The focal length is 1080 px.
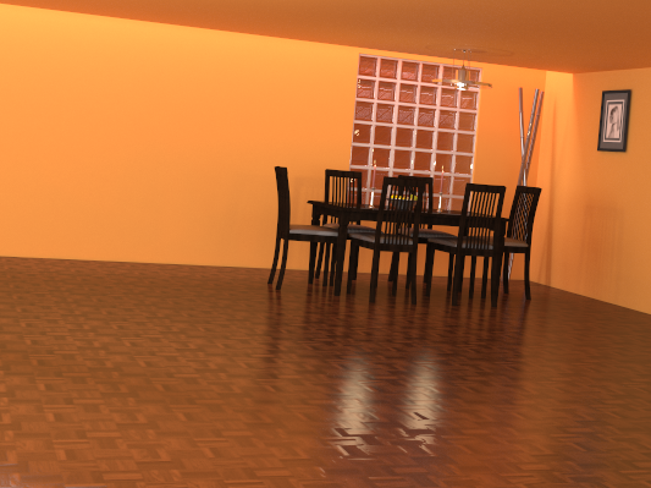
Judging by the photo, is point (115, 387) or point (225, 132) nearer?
point (115, 387)

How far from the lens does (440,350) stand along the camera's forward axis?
5.33 m

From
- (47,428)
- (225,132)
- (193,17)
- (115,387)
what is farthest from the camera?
(225,132)

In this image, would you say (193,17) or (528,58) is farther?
(528,58)

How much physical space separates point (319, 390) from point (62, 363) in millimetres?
1020

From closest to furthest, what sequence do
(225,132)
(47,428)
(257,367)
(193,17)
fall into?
(47,428), (257,367), (193,17), (225,132)

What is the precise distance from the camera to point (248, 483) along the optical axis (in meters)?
3.00

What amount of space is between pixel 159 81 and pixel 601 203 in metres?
3.41

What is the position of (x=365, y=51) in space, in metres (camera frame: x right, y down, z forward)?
(0.32, -1.50, 8.40)

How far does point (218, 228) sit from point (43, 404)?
455cm

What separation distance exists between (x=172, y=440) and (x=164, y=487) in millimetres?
452

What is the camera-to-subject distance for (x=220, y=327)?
5.49m

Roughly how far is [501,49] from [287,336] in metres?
2.91

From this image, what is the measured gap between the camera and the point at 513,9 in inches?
211

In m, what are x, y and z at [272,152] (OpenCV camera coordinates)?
(-0.40, -0.70, 8.26)

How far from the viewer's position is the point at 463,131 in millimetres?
8748

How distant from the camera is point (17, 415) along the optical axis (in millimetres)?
3521

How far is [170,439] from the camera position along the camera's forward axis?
3375mm

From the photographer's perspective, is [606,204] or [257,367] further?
[606,204]

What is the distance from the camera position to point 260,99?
26.8ft

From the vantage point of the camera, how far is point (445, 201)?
877 cm

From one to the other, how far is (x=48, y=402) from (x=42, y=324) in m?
1.51

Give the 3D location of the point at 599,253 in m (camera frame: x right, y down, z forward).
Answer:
(2.05, 0.07, 8.07)
